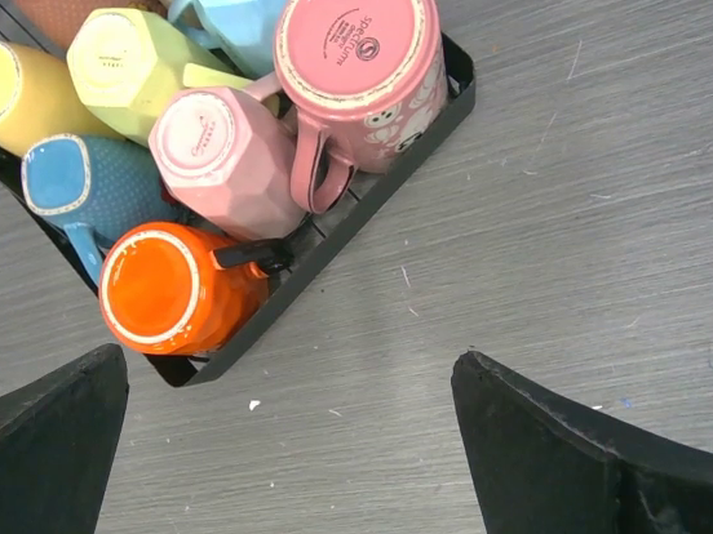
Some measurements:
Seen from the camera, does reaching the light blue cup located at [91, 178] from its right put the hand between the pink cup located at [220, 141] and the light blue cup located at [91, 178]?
Yes
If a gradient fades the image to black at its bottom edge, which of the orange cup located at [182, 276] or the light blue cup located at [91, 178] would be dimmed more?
The orange cup
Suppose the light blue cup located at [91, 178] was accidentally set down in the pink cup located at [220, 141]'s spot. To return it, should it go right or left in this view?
Left
